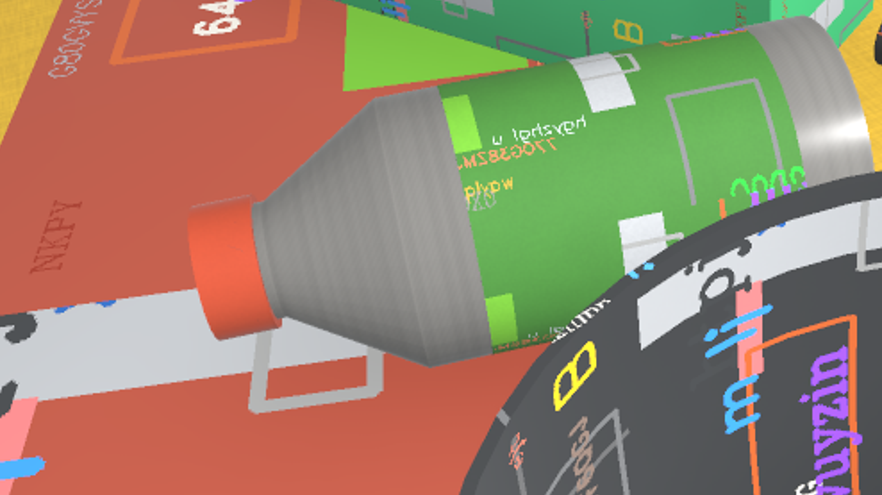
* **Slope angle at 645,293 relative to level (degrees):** 89
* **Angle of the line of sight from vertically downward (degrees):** 50
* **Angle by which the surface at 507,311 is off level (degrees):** 87
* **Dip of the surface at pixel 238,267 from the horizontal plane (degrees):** 51
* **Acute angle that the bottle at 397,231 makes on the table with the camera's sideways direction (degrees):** 8
